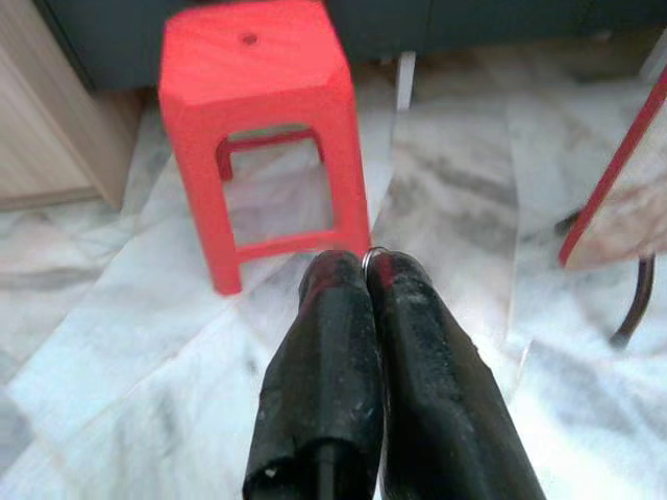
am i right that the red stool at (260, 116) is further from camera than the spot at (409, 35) no
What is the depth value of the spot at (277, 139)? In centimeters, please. It's about 98.7 cm away.
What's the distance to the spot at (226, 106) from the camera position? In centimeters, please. 55.7 cm.
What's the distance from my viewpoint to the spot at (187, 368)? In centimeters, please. I'd say 77.9 cm.
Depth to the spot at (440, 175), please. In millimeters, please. Estimated at 1034 mm.
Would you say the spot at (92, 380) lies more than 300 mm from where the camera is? yes
